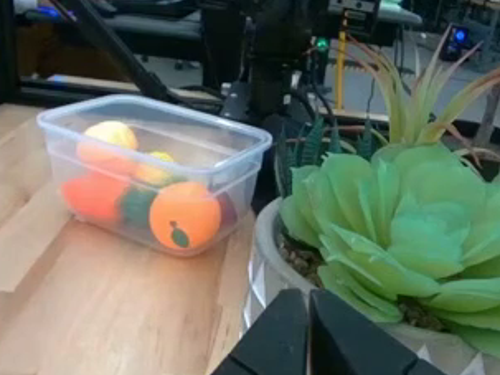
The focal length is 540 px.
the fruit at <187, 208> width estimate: 5.3 centimeters
